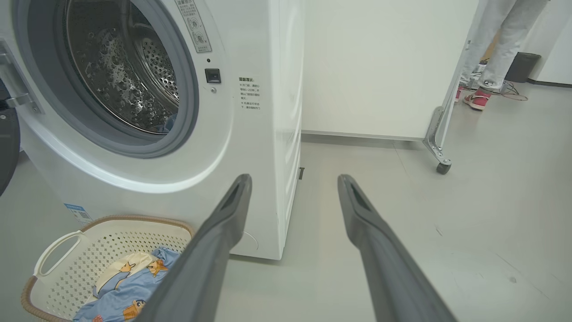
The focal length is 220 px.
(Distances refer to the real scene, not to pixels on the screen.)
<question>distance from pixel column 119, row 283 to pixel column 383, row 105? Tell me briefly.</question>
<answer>approx 108.9 centimeters</answer>
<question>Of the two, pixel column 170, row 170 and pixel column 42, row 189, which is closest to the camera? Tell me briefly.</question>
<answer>Looks like pixel column 170, row 170.</answer>
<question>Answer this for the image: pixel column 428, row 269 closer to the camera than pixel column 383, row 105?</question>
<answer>yep</answer>
